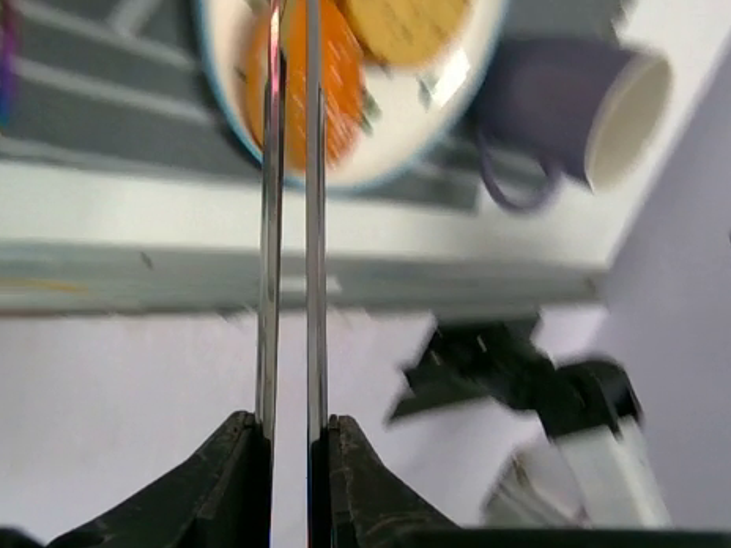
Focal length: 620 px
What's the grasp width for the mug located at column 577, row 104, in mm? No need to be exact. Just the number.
112
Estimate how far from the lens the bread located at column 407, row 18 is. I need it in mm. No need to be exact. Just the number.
308
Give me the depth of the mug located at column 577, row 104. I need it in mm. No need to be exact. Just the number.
353
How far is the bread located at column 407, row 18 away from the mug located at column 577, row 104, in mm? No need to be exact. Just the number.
116
